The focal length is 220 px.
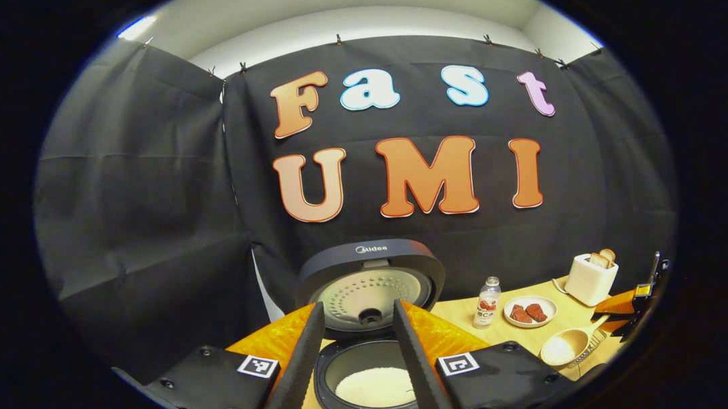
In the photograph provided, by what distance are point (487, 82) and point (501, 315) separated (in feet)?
3.168

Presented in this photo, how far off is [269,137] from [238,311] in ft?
3.152

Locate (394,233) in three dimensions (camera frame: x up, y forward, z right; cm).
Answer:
(-12.2, 79.2, 11.5)

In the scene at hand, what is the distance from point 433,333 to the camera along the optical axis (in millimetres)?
93

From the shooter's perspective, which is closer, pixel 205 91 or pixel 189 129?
pixel 189 129

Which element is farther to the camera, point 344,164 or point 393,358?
point 344,164

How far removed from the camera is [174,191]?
1.814 feet

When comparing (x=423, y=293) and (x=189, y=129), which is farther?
(x=189, y=129)

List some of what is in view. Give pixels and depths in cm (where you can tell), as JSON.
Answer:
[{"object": "rice cooker", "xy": [369, 281], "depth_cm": 30.8}, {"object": "inner pot", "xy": [374, 387]}, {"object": "spoon", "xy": [562, 348]}]

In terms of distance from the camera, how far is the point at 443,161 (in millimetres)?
706

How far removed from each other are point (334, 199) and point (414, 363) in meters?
0.802

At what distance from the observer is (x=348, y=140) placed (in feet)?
2.625

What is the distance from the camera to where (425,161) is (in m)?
0.728

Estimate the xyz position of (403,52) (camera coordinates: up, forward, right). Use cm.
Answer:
(74.6, 70.4, 18.3)

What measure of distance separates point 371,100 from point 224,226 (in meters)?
0.869

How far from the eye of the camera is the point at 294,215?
0.927 m

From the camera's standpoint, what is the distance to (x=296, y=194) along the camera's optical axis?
0.904 meters

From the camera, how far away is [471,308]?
62.9cm
